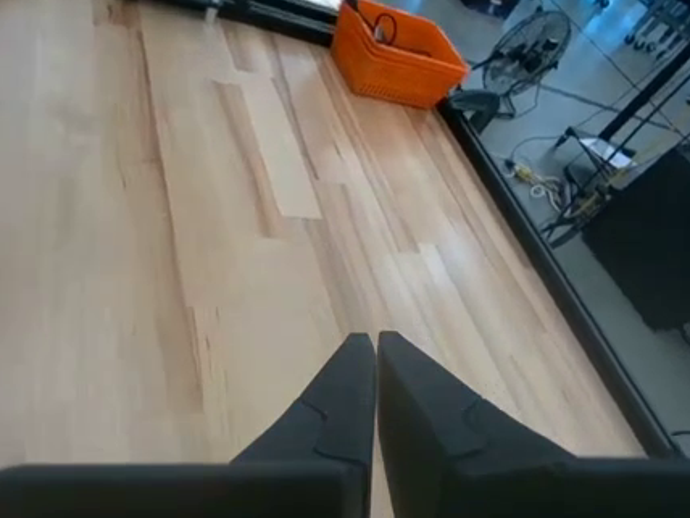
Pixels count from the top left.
Q: how far is it pixel column 652, row 279 to pixel column 360, row 259
a. 2.37 m
b. 1.31 m
A: a
Q: Find the distance between pixel column 602, row 115 and the camera.
a. 7.89 m
b. 4.00 m
A: b
Q: Let me check the distance from pixel column 421, row 8 to pixel column 26, row 141.
a. 6.15 m
b. 3.88 m
c. 2.45 m
A: b
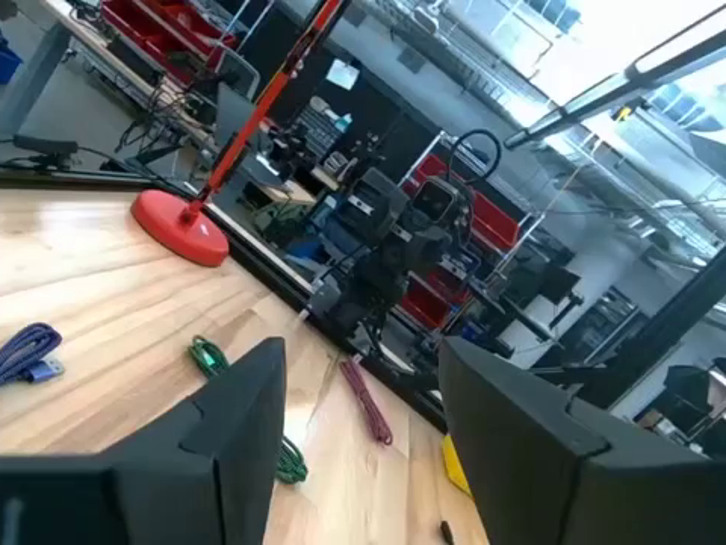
Q: how far is it pixel column 619, row 292 to pixel column 44, row 424
a. 3.10 m
b. 5.30 m
A: b
Q: Find the distance between pixel column 619, row 292 and the camera.
a. 2.26 m
b. 4.88 m
A: b
Q: Let me check the distance from pixel column 551, row 339 to pixel column 623, row 85.
a. 4.77 m
b. 2.28 m
c. 10.01 m
A: b
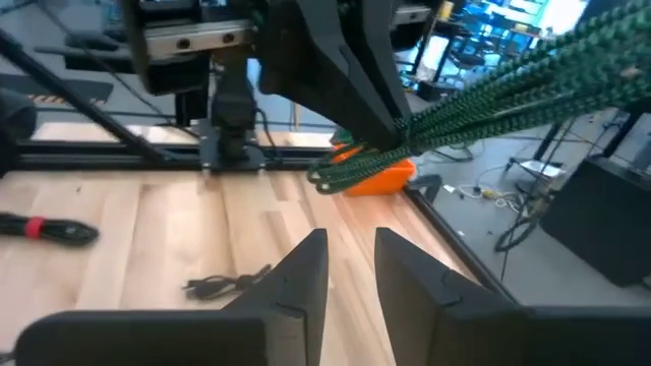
Q: how far is it pixel column 484, row 203 to pixel column 294, row 177
a. 2.26 m
b. 0.66 m
c. 0.99 m
d. 1.50 m
A: a
Q: Find the distance between pixel column 294, row 177 and the camera.
a. 0.70 m
b. 0.39 m
A: a
Q: Let me check the distance from pixel column 632, row 119 to pixel column 272, row 278.
a. 3.30 m
b. 5.38 m
A: a
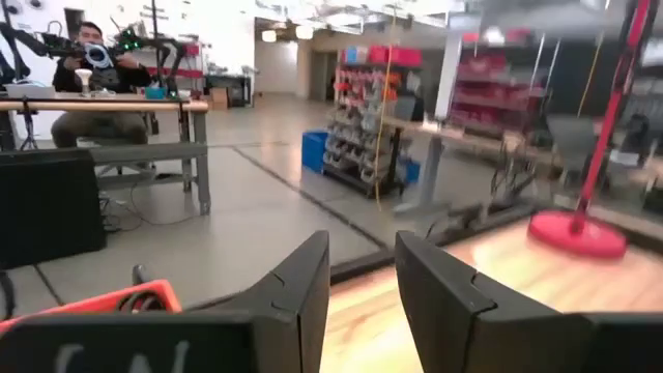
Q: how far is it pixel column 441, row 26 to pixel column 190, row 206
a. 9.63 m
b. 4.69 m
A: b
Q: Find the distance between pixel column 250, row 226 and the camera.
a. 5.08 m
b. 2.54 m
A: b
Q: Let me check the distance from pixel column 640, row 132 to pixel column 144, row 173.
a. 0.80 m
b. 1.66 m
c. 3.43 m
A: c
